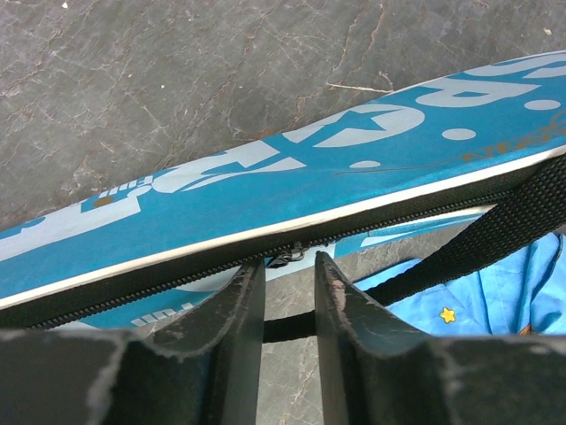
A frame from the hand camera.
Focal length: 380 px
Query: How far off is pixel [87, 296] from whoever took this picture? (in m)
Result: approx. 0.142 meters
Query: Let me know how far beyond pixel [503, 166] pixel [392, 267] sits along the viewing direction. (in m)
Result: approx. 0.184 meters
Query: Tell me the distance between the camera and pixel [248, 125]. (in m)
Result: approx. 0.320 meters
Query: From where the camera stands, is pixel [489, 49] or pixel [17, 253] closer?
Result: pixel [17, 253]
